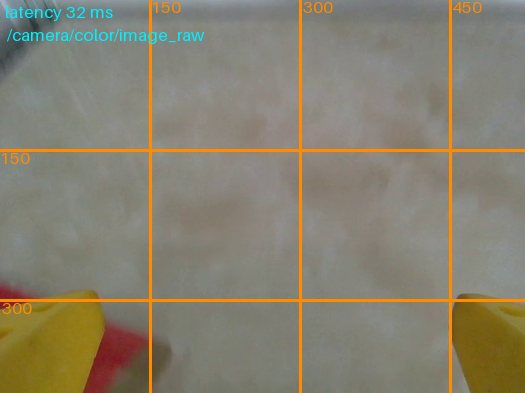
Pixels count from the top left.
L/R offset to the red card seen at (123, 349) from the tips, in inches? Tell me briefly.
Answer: Looks like 2.6 inches left.
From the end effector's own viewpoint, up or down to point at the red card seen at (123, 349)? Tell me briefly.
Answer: Camera frame says down.
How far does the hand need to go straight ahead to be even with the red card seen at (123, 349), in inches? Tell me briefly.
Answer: 1.3 inches ahead.
